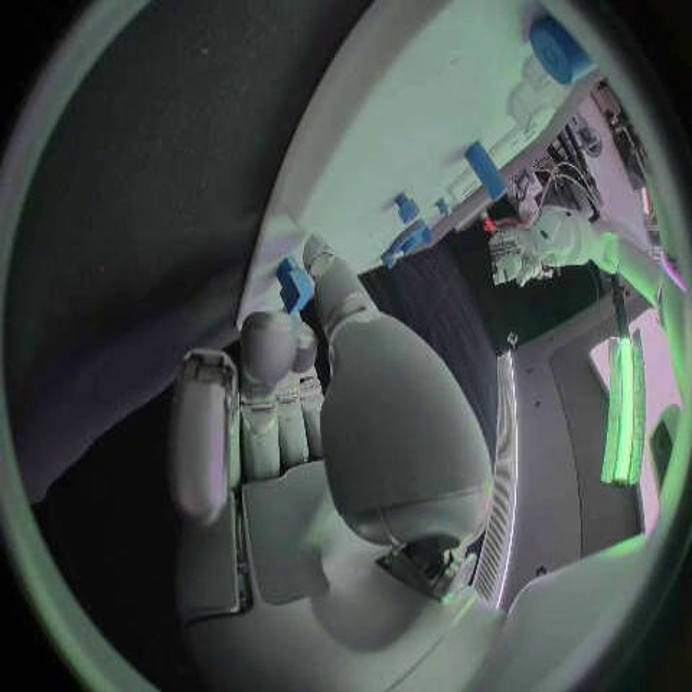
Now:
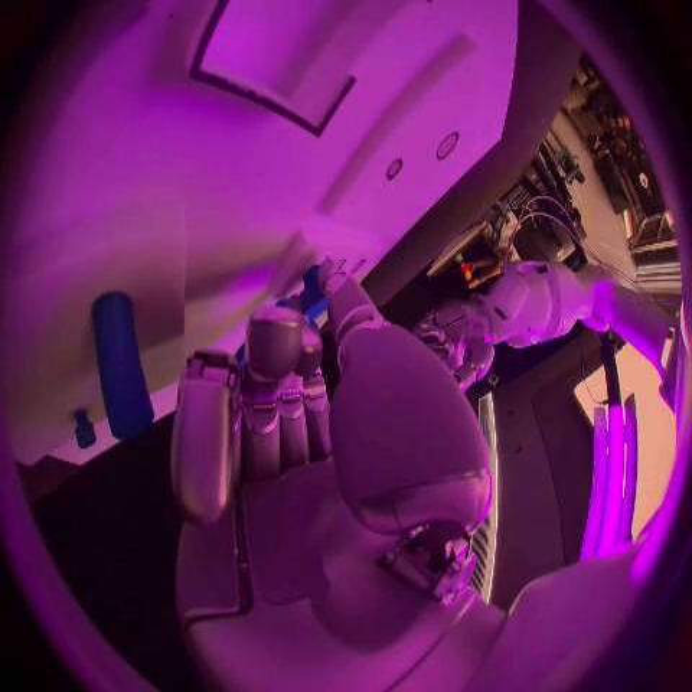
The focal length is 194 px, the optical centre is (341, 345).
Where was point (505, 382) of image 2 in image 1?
[524, 341]
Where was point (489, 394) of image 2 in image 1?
[508, 353]
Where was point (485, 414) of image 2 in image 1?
[504, 371]
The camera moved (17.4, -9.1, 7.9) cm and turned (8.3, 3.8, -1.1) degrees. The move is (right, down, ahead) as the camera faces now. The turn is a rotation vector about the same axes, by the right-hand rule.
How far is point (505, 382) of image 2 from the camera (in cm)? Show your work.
Match in image 1: (524, 341)
Lens distortion: too large to triangulate
Estimated depth: about 207.0 cm
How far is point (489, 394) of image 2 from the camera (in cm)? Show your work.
Match in image 1: (508, 353)
Lens distortion: too large to triangulate
Estimated depth: about 213.5 cm
